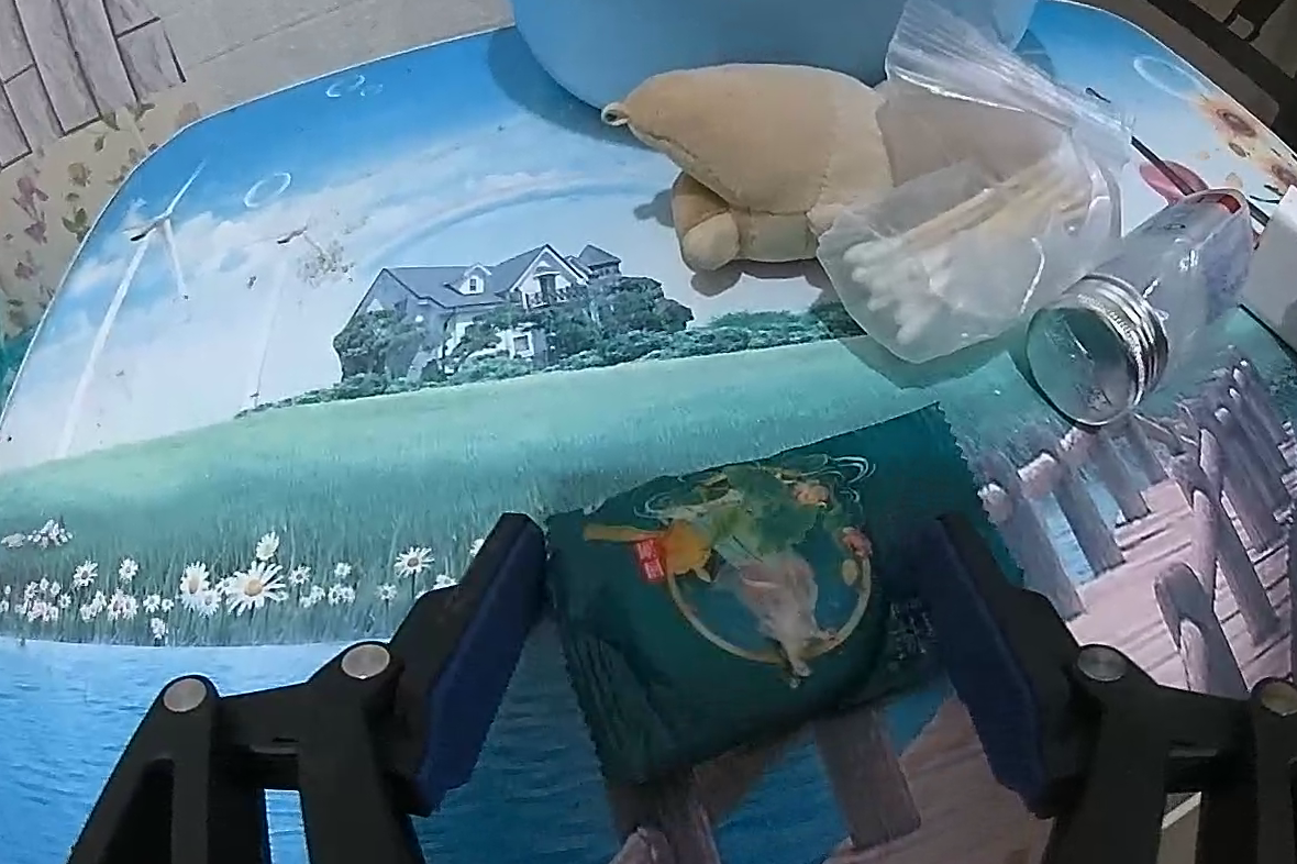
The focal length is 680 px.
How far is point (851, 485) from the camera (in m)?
0.128
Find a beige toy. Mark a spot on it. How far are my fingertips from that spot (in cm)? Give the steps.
Where the fingertips would meet: pixel (729, 526), depth ≈ 13.1 cm
Beige toy: pixel (777, 148), depth ≈ 14.2 cm
Forward = object depth − fingertip depth = 14.2 − 13.1 = 1.1 cm
Right of the fingertips ≈ 1.0 cm
Down from the fingertips ≈ -7.9 cm
Total distance = √(forward² + right² + down²) = √(1.1² + 1.0² + (-7.9)²) = 8.0 cm
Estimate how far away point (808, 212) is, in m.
0.148
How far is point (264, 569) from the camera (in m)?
0.118
